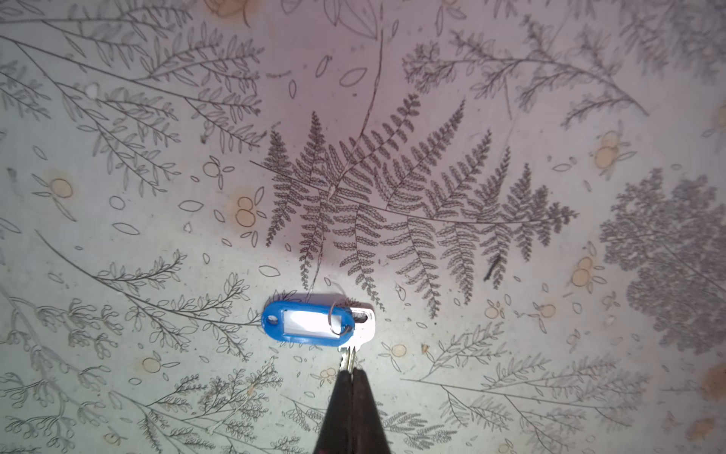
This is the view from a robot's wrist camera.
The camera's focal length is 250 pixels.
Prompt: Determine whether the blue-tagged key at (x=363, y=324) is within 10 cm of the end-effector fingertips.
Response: Yes.

